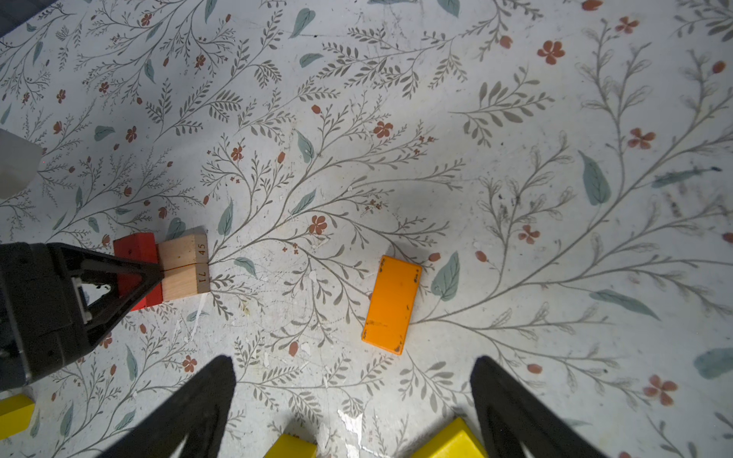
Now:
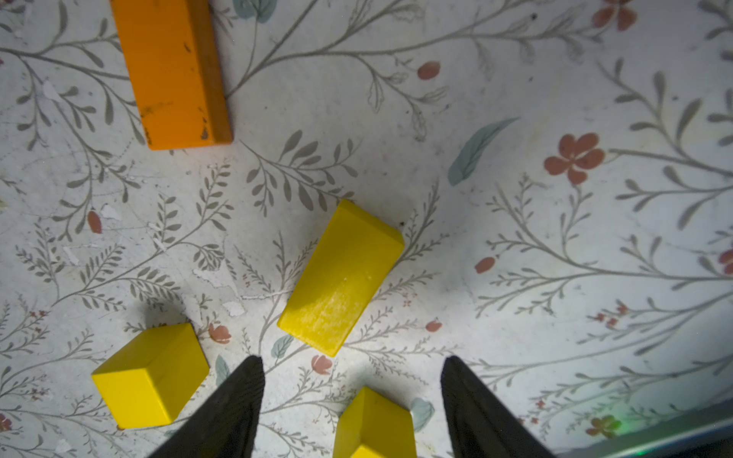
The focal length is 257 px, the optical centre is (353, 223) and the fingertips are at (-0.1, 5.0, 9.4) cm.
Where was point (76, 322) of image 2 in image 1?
[239, 402]
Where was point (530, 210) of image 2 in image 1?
out of view
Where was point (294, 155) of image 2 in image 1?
[436, 374]
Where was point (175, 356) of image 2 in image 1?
out of view
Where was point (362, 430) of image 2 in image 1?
out of view
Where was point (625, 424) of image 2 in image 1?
out of view
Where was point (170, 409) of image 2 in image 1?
out of view
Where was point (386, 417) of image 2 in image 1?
out of view
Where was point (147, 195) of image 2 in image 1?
[334, 350]
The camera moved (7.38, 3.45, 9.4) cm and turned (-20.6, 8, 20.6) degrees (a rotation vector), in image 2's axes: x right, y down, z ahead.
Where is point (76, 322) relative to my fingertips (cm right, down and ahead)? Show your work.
Same point in image 1: (239, 402)
Lens distortion: small
Without the rotation = (239, 402) rotated by (20.6, -8, -20.6) degrees = (267, 324)
Parallax in x = 267 - 76 = 191 px
Pixels from centre = 267 - 353 = -86 px
Depth = (focal length · move right - pixels from centre · move ahead) / parallax = (257 · 7.38 - (-86) · 9.4) / 191 = (1896.66 - (-808.4)) / 191 = 2705.06 / 191 = 14.2 cm
Right of the camera ≈ -15.3 cm
Down from the camera ≈ 5.2 cm
From the fingertips = (right, down, depth) - fingertips = (-15.3, 5.2, 14.2) - (-0.1, 5.0, 9.4) = (-15.2, 0.2, 4.8) cm
Between the fingers? no
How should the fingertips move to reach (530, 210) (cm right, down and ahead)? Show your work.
Same point in image 1: out of view, so can't triangulate
Depth ≈ 10.5 cm
Right of the camera = (x - centre x) · depth / focal length = (530 - 353) · 10.5 / 257 = 7.2 cm
Down from the camera = (y - centre y) · depth / focal length = (210 - 223) · 10.5 / 257 = -0.5 cm
From the fingertips = (right, down, depth) - fingertips = (7.2, -0.5, 10.5) - (-0.1, 5.0, 9.4) = (7.3, -5.5, 1.1) cm
Between the fingers? no
